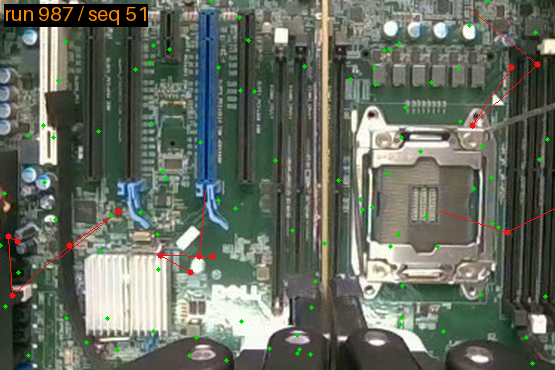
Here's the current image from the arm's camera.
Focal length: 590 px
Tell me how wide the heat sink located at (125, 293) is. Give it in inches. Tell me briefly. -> Just about 1.8 in.
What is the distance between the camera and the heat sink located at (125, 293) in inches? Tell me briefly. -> Roughly 12.3 in from the viewpoint.
